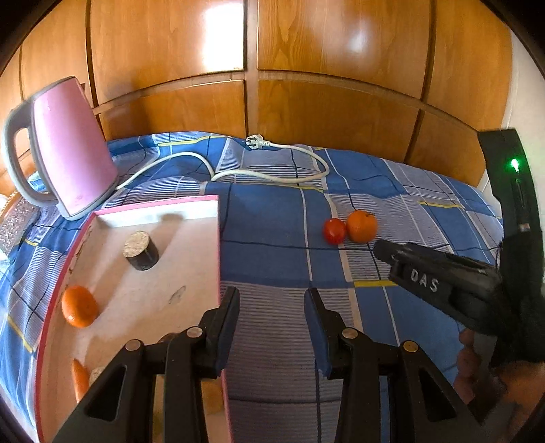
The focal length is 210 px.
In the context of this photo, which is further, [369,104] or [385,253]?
[369,104]

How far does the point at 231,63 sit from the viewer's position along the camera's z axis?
11.04 inches

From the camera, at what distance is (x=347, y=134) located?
1.255 feet

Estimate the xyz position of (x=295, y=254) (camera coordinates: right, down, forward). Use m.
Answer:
(0.025, 0.018, 0.212)

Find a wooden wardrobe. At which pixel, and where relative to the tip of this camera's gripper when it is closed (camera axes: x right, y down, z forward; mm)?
(273, 68), offset (4, -343, 160)

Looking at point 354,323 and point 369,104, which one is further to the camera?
point 369,104

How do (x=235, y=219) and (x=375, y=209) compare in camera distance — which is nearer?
(x=235, y=219)

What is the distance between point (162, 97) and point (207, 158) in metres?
0.179

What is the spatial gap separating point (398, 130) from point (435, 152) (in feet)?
0.462

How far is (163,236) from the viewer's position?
8.47 inches

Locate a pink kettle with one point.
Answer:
(68, 147)

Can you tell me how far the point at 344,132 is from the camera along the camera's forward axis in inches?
14.93

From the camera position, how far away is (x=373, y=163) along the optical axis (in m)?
0.357

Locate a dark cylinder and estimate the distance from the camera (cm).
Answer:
(141, 250), 16.9 cm

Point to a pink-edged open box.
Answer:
[214,245]

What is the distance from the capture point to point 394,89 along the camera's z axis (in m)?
0.294

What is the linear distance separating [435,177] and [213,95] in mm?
523

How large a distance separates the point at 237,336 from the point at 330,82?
425 millimetres

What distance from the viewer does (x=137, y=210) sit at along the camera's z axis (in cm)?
21.5

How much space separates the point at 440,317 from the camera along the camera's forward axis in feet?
0.507

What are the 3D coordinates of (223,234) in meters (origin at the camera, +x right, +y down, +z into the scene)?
(-0.052, -0.004, 0.226)
